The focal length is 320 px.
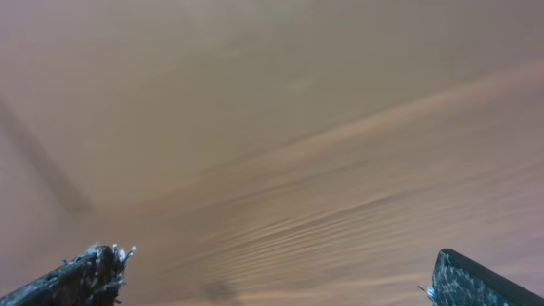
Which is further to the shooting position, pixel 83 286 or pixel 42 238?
pixel 42 238

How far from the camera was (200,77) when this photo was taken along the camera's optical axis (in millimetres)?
668

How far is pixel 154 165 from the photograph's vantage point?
83.3 cm

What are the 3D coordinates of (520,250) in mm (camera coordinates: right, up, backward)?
(203, -80, -252)

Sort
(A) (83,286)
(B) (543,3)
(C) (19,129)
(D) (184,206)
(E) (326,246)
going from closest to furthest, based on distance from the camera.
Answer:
(A) (83,286), (E) (326,246), (B) (543,3), (D) (184,206), (C) (19,129)

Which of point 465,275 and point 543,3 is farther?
point 543,3

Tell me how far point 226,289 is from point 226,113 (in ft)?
1.303

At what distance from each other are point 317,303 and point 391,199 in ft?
0.498

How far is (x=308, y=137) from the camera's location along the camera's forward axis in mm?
650

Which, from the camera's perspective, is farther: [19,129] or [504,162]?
[19,129]

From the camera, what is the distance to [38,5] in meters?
0.690

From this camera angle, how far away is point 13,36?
0.752 m

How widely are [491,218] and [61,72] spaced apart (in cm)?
89.3

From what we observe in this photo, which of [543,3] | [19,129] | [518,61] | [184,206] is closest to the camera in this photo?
[543,3]

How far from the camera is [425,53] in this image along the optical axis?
1.715 ft

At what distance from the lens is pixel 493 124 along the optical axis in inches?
15.64

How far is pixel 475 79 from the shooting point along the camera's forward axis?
515mm

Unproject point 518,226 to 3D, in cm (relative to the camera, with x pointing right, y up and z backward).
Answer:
(21.6, -6.5, -26.9)

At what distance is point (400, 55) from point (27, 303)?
1.901 ft

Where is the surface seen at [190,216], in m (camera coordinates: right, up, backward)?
(-0.154, -0.121, -0.609)

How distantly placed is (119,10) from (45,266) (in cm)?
62.5

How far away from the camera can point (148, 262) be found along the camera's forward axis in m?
0.541

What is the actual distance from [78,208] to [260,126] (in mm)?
722
